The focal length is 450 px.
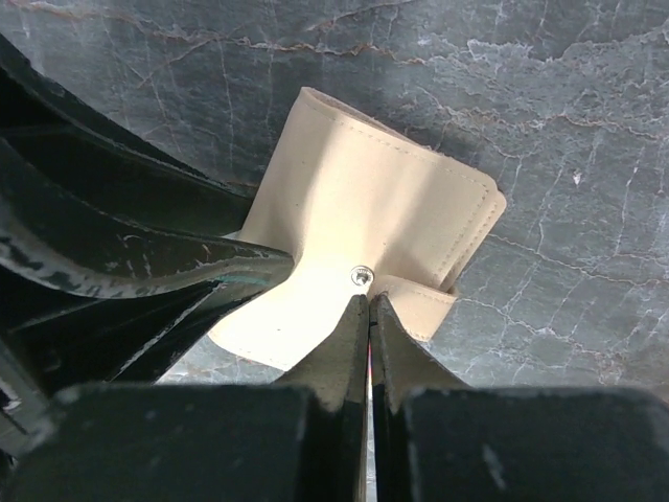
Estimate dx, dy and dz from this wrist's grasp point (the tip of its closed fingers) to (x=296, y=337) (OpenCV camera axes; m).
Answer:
(-0.027, 0.016, 0.029)

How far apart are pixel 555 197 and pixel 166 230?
0.131 meters

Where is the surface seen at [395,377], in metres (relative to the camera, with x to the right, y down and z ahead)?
(0.011, 0.023, 0.081)

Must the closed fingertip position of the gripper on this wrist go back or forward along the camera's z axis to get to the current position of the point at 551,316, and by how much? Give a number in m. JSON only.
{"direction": "forward", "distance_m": 0.033}

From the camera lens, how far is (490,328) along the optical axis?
18.8 cm

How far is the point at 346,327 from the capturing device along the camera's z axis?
11.2 cm

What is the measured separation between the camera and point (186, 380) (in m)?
0.218

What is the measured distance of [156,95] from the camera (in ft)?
0.522

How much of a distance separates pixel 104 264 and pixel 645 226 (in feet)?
0.577

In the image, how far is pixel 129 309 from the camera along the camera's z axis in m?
0.113

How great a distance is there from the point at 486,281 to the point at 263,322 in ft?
0.293

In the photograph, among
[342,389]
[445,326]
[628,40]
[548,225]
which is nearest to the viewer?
[342,389]

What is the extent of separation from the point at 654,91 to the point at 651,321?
9.5 cm

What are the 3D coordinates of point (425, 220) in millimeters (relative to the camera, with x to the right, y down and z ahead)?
(30, -10, 146)

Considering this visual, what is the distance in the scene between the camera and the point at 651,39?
132 millimetres

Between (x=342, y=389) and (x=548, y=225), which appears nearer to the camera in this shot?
(x=342, y=389)

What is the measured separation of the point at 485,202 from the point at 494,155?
2.4 cm

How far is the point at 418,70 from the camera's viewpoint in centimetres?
14.5

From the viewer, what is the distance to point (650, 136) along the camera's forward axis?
0.145 metres

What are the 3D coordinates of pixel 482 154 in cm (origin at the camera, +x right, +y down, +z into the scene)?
(5.2, -3.4, 15.5)

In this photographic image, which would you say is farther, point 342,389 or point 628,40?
point 628,40

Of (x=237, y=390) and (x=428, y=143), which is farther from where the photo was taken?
(x=428, y=143)

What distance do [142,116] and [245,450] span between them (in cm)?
15.6

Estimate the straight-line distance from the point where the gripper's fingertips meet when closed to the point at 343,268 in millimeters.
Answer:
17

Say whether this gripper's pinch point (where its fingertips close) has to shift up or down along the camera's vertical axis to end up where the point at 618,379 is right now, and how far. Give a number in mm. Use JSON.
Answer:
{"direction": "down", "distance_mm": 41}

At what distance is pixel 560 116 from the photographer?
146 millimetres

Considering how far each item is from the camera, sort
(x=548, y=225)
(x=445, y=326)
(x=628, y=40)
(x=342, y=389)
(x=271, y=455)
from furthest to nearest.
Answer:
(x=445, y=326), (x=548, y=225), (x=628, y=40), (x=342, y=389), (x=271, y=455)
